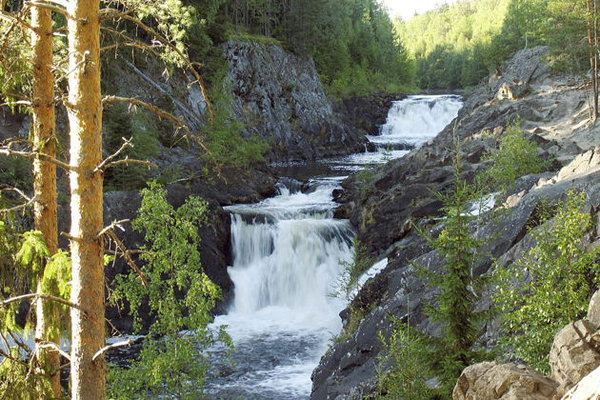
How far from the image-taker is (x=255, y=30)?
4922 cm

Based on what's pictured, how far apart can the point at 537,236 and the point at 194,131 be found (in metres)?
25.1

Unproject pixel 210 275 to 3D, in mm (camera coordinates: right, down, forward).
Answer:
(-3116, 2650, 19594)

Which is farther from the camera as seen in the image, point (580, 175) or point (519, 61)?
point (519, 61)

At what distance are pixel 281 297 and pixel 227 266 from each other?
7.75 feet

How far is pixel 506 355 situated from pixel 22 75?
7334 millimetres

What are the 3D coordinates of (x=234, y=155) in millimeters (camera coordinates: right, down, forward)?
(-3273, -2222, 28094)

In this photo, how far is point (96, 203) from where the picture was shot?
5281mm

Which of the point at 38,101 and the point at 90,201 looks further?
the point at 38,101

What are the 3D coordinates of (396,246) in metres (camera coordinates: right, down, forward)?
(3.20, 1.53, 18.55)

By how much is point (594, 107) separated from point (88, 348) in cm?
2769

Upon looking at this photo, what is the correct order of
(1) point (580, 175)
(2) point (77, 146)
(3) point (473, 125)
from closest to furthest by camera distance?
(2) point (77, 146)
(1) point (580, 175)
(3) point (473, 125)

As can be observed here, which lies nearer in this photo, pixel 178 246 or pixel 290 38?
pixel 178 246

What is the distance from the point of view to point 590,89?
3319cm

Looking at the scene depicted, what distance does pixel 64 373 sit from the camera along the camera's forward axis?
14422 mm

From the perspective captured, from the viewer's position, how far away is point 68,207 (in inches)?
709

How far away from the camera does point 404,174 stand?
1014 inches

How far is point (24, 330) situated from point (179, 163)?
20699 millimetres

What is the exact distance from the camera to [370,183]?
1016 inches

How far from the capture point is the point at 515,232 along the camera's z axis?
11.8 m

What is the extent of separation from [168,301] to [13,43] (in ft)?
14.6

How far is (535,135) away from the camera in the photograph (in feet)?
76.7

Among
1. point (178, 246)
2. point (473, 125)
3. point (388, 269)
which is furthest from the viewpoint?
point (473, 125)
